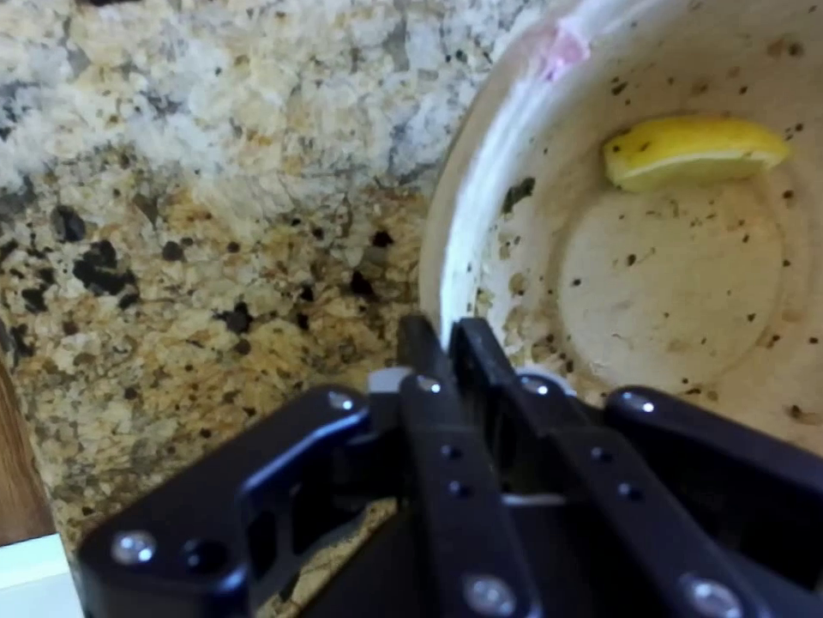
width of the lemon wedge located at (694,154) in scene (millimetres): 22
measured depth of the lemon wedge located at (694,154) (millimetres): 194
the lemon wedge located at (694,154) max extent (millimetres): 56
